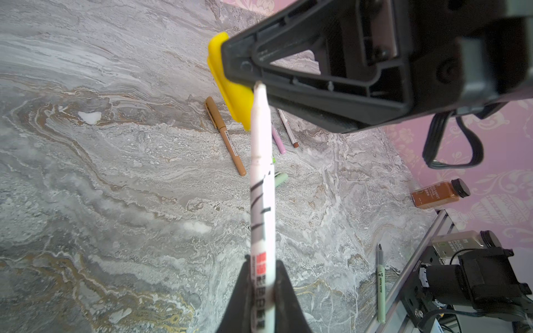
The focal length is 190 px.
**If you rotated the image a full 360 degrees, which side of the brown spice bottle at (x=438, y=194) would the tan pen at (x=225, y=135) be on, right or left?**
left

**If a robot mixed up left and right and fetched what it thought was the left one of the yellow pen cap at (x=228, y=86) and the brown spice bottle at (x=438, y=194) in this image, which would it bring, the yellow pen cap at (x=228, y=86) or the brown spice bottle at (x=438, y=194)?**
the brown spice bottle

